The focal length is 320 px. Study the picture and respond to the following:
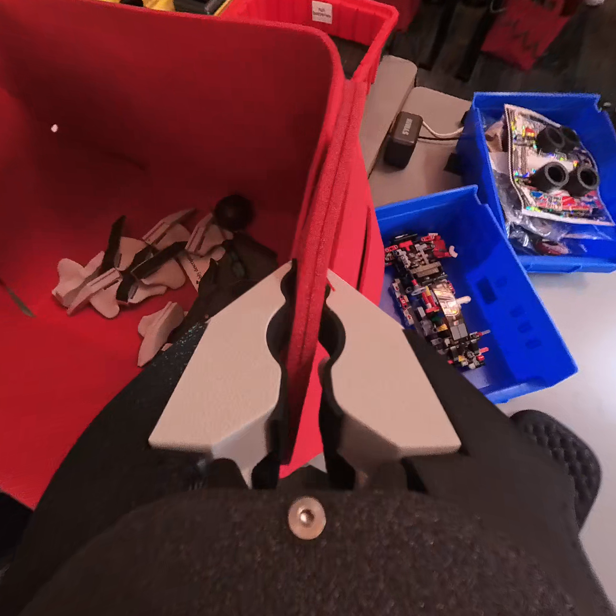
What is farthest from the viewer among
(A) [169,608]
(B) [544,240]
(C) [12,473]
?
(B) [544,240]

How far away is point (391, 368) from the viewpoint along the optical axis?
0.08 meters

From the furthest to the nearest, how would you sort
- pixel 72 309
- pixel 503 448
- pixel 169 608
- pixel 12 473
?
pixel 72 309
pixel 12 473
pixel 503 448
pixel 169 608

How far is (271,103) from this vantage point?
269 mm

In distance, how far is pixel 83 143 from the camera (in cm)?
42.3

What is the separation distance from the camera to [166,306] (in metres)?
0.46

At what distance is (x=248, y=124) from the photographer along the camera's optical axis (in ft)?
1.01

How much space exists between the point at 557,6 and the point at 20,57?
7.000 ft

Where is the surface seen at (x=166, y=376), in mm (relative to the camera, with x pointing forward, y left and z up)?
(79, 35, -16)

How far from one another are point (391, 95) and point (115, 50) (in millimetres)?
498

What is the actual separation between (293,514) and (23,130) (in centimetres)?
51.5

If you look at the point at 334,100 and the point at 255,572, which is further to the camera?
the point at 334,100

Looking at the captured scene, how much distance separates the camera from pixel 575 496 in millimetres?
416

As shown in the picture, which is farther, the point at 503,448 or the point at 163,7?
the point at 163,7

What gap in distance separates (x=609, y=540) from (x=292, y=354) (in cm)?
56.4

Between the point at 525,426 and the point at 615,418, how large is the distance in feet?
0.47

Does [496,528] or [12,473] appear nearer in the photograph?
[496,528]

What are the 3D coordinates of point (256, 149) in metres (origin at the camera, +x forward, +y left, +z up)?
(0.340, 0.057, 0.174)

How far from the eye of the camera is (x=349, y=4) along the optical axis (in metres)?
0.54

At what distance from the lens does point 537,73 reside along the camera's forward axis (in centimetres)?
166.9

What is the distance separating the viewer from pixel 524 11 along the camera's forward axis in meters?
1.45

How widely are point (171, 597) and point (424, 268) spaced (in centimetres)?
47.9

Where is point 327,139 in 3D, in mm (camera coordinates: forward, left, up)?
(181, -11, 99)
